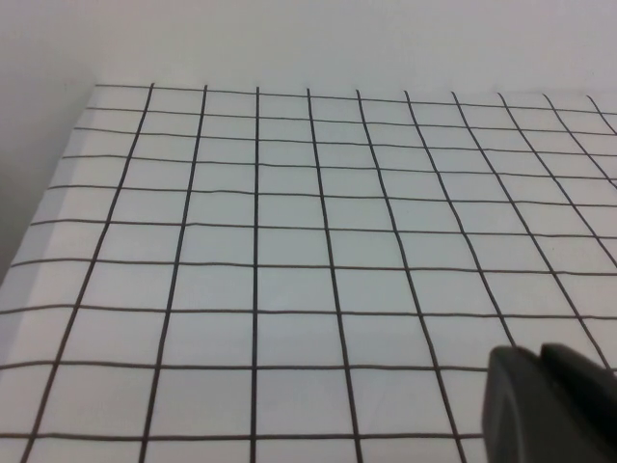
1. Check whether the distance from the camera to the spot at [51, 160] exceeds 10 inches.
yes
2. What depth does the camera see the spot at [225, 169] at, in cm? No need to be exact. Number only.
48
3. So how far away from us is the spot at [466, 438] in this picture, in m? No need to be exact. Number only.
0.31
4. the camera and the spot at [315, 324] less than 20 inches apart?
yes
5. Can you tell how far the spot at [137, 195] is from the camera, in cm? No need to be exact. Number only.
44
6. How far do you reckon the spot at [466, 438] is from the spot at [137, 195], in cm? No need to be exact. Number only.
29
